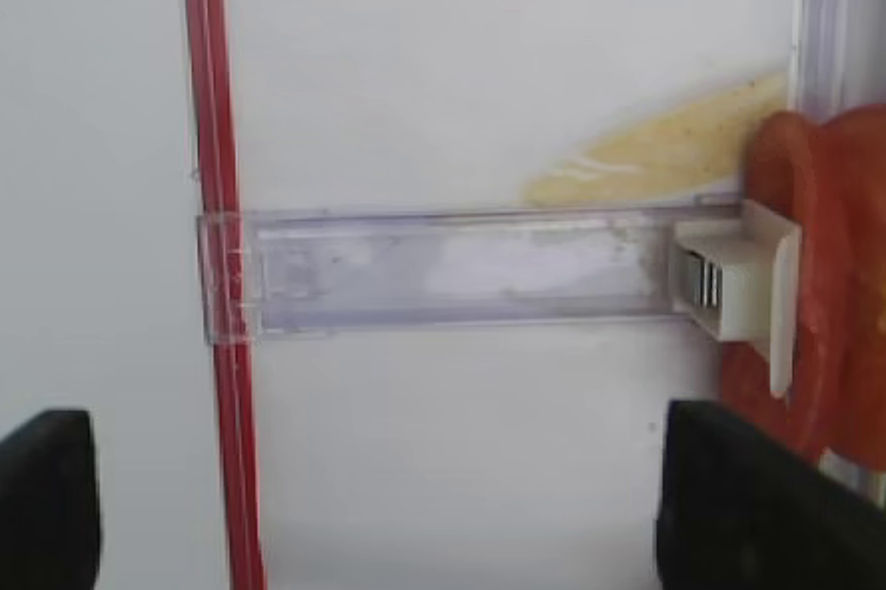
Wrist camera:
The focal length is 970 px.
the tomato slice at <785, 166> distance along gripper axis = 5.3 inches.
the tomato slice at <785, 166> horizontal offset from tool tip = 4.1 inches to the right.
